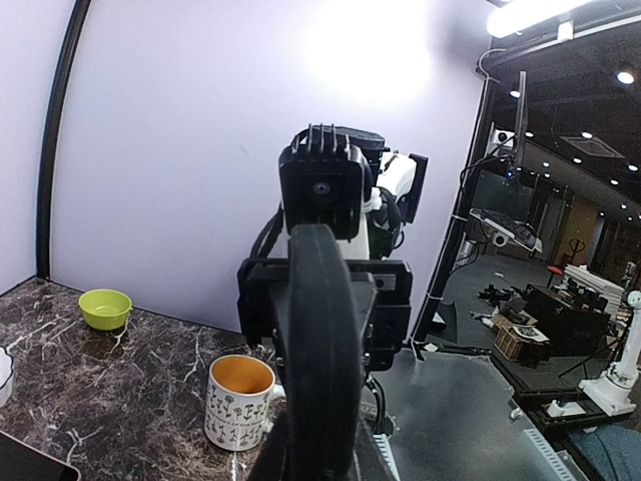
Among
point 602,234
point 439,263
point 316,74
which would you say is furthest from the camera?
point 602,234

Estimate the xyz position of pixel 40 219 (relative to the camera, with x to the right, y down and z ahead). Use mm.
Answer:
(-700, -57, 692)

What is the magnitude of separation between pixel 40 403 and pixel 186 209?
1.650ft

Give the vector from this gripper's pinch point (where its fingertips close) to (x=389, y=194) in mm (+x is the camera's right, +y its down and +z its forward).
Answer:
(80, -105, 272)

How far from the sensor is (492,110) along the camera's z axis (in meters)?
0.693

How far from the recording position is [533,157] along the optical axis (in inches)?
164.71

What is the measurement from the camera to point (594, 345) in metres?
2.806

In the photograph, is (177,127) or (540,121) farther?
(540,121)

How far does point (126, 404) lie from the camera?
1.425ft

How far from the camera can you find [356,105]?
2.276 feet

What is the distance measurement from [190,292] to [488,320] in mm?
3485

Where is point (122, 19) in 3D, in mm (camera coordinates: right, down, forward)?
(-450, -527, 610)

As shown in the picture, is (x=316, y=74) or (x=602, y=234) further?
(x=602, y=234)

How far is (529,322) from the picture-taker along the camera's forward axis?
2942mm

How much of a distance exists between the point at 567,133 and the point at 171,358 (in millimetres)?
5270

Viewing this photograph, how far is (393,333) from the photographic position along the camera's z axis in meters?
0.163

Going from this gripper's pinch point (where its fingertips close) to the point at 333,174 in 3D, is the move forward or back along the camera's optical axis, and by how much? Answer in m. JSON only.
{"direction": "forward", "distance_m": 0.056}

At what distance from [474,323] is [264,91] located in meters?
3.350

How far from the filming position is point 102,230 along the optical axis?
73.6 centimetres

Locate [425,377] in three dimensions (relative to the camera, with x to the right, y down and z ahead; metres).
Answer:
(0.257, 0.309, 0.717)

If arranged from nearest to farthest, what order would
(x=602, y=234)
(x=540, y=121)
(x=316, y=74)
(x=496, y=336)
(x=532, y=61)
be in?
1. (x=532, y=61)
2. (x=316, y=74)
3. (x=496, y=336)
4. (x=540, y=121)
5. (x=602, y=234)

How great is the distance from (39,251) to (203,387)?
1.988 ft

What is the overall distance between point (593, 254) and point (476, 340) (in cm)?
363.6

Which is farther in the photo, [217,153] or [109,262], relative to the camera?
[109,262]

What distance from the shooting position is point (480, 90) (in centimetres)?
69.0

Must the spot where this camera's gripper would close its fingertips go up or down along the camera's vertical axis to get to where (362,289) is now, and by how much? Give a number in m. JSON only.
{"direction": "up", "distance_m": 0.030}

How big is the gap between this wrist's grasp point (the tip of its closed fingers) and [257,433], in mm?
401
